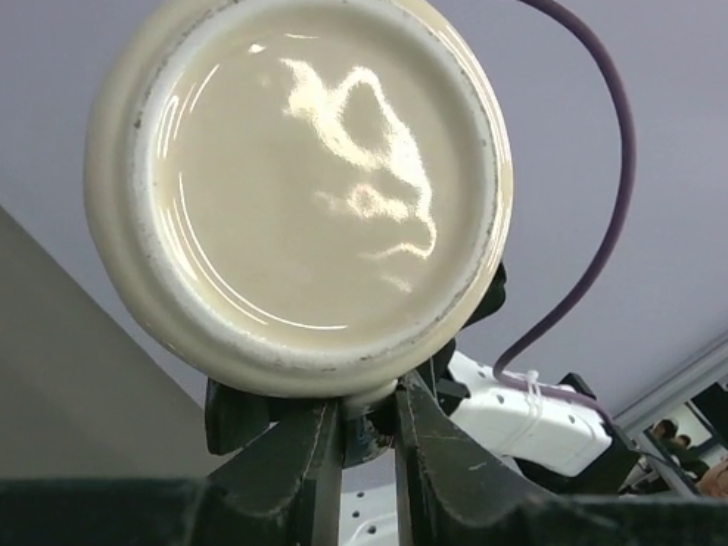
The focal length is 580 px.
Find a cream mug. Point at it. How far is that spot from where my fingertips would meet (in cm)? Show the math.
Where the fingertips would meet: pixel (367, 382), depth: about 14.9 cm
Cream mug: pixel (299, 175), depth: about 10.5 cm
Ahead = object depth - fingertip depth = 10.5 - 14.9 = -4.4 cm
Right of the fingertips: about -1.3 cm
Down from the fingertips: about -4.3 cm
Total distance = sqrt(ahead^2 + right^2 + down^2) = sqrt((-4.4)^2 + (-1.3)^2 + (-4.3)^2) = 6.3 cm
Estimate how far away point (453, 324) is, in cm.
11.5
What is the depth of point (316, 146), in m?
0.104
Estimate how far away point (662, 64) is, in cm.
66.0
